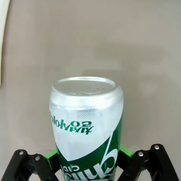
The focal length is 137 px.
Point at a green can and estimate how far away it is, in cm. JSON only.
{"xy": [87, 120], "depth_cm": 7.3}
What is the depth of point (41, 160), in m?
0.09
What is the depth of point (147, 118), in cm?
14.2
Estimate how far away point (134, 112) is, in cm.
14.5
